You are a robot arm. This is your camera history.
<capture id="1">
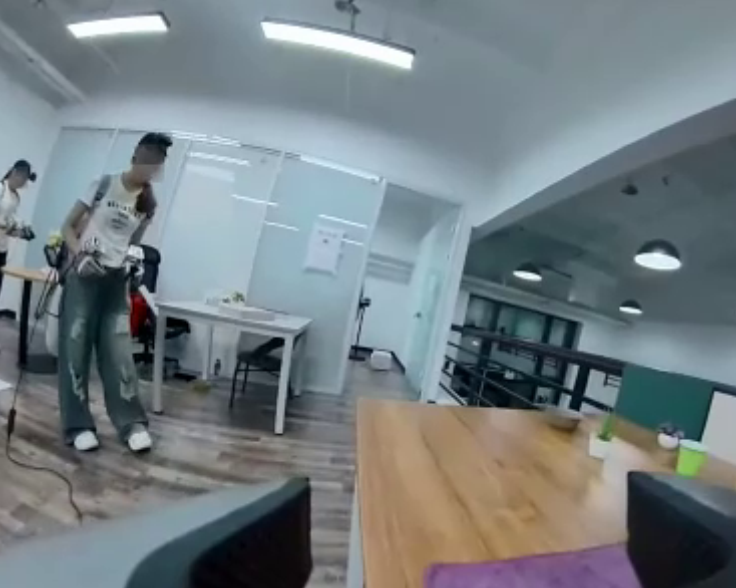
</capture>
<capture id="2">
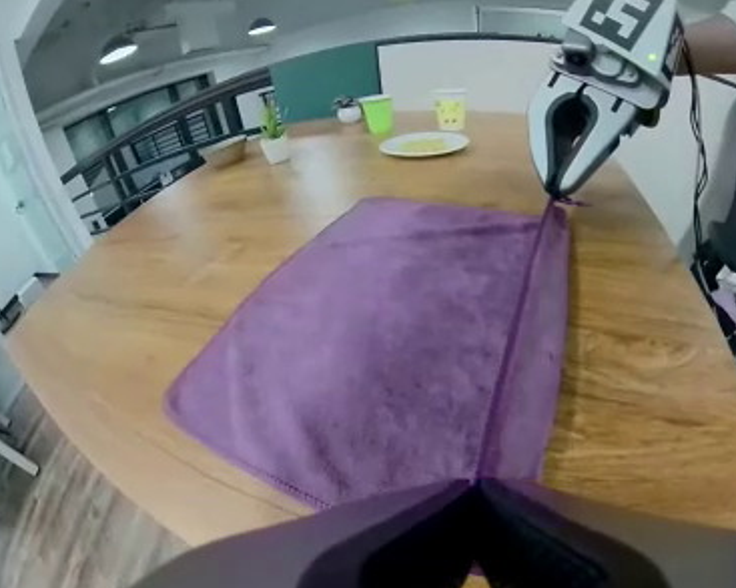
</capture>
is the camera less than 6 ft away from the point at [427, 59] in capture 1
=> No.
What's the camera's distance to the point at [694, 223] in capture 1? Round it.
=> The camera is 8 ft from the point at [694, 223] in capture 1.
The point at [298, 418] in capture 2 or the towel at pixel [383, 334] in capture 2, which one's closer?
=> That would be the point at [298, 418] in capture 2.
